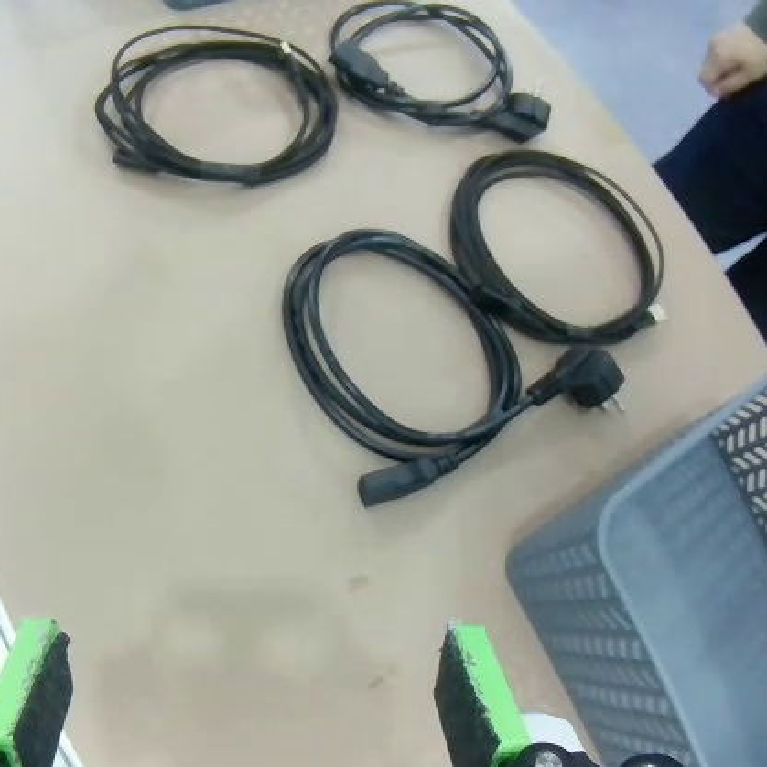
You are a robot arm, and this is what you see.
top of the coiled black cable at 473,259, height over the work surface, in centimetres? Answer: roughly 2.0 cm
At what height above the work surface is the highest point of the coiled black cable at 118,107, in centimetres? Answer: roughly 2.5 cm
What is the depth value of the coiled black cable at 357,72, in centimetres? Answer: roughly 43.5 cm
